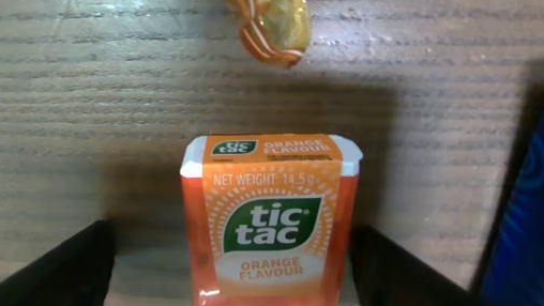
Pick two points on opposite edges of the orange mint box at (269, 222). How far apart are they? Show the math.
True size ≈ 3.7 cm
Edges: (186, 222), (350, 222)
Size in the image = 350 - 186 = 164 px
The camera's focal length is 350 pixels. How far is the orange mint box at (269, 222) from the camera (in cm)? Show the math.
Depth = focal length * true size / size in the image = 350 * 3.7 / 164 = 7.9 cm
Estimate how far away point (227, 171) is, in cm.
7.3
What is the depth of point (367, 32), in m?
0.08
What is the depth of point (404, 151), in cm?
8.7
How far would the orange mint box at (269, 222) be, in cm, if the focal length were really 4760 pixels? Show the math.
Depth = focal length * true size / size in the image = 4760 * 3.7 / 164 = 107.4 cm
